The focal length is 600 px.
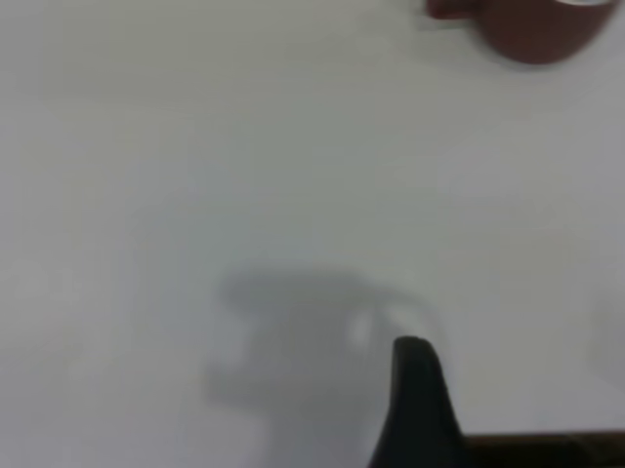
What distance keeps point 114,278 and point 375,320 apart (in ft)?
0.615

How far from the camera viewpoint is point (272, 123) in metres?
0.438

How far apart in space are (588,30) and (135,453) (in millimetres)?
410

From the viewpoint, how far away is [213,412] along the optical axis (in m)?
0.416

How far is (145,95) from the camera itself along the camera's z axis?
443 mm

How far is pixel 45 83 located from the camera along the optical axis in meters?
0.445

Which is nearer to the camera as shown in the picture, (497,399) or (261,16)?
(497,399)

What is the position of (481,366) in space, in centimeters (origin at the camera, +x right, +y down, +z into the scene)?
(11.2, 8.7, 41.4)

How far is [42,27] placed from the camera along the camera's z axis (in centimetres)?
45.1

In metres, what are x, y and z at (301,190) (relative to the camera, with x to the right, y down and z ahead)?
(-0.013, -0.037, 0.432)

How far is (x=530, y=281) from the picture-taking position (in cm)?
42.0

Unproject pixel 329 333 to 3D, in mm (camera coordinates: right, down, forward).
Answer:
(7, 65, 419)

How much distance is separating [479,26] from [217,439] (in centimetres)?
34.5

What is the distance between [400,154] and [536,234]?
0.111 metres

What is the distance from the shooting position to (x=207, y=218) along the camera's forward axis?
1.413 feet

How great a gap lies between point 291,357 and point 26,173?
0.234m

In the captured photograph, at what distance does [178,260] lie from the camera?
0.428 meters

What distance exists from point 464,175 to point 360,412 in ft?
0.602

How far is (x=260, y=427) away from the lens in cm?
41.5
